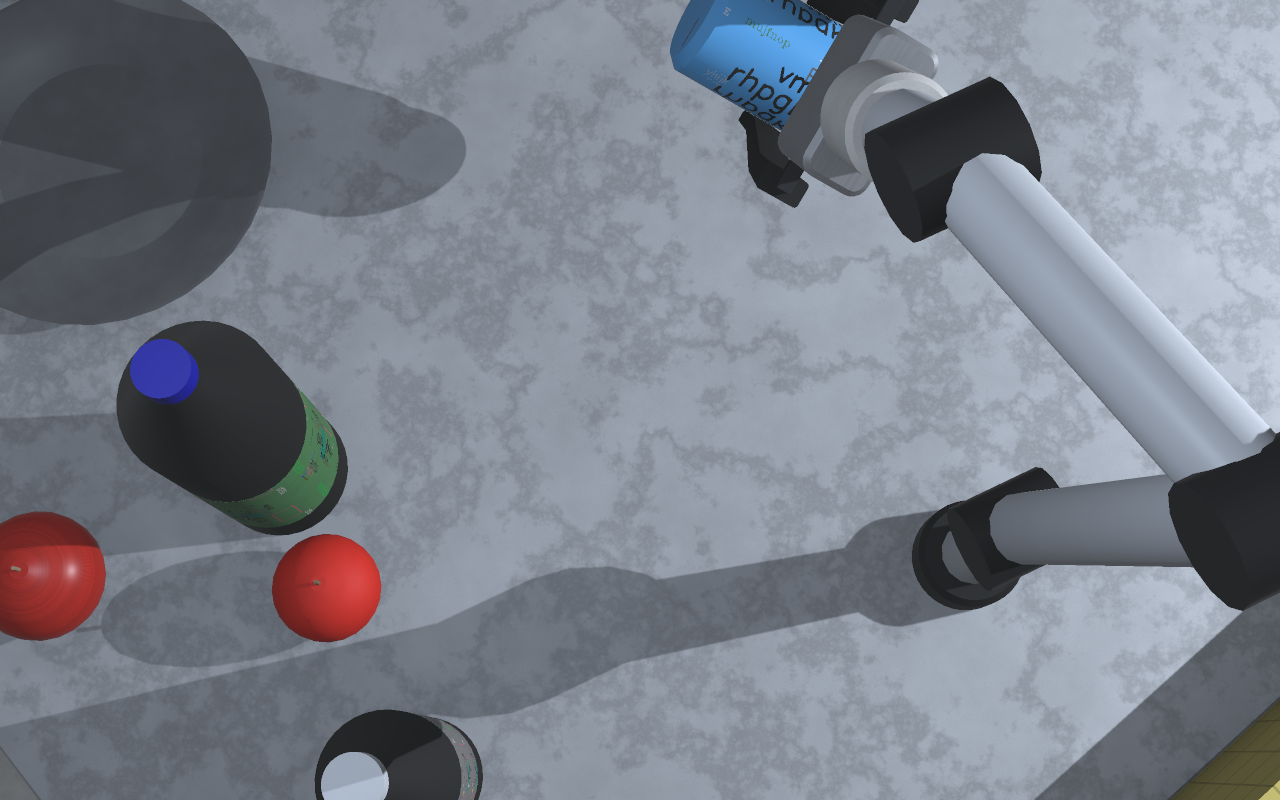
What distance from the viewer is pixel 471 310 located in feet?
3.918

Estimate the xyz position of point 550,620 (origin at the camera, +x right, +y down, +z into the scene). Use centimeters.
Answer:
(-5.9, 14.4, 115.3)

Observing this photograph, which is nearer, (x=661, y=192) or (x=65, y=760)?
(x=65, y=760)

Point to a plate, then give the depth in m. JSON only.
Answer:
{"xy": [122, 155], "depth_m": 1.210}

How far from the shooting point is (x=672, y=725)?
3.741 ft

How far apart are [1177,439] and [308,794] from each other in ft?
2.197

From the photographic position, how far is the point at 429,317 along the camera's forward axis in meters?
1.193

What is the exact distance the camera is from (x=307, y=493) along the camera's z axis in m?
1.081

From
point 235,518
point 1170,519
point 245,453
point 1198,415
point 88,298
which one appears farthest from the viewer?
point 88,298

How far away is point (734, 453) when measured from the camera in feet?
3.858

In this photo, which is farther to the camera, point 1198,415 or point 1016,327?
point 1016,327

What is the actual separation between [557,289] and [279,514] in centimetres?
24.8

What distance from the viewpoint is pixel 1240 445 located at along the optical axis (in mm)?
649

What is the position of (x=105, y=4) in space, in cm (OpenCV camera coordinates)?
(-36.9, -27.3, 121.6)

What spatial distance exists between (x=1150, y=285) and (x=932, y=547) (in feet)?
0.809

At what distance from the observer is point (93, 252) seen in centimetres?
119.6

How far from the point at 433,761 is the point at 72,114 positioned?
1.828 feet

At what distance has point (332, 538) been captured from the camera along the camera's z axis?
1.115m
